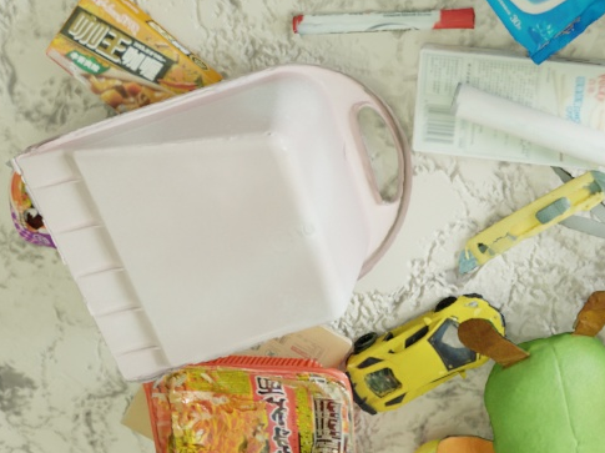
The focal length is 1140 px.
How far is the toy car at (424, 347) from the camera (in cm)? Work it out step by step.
Endpoints: (351, 384), (502, 316)
True size ≈ 14.8 cm
Apparent size = √((502 - 351)² + (384 - 316)²) = 166 px
Distance = focal length × true size / apparent size = 1140 × 14.8 / 166 = 101.6 cm
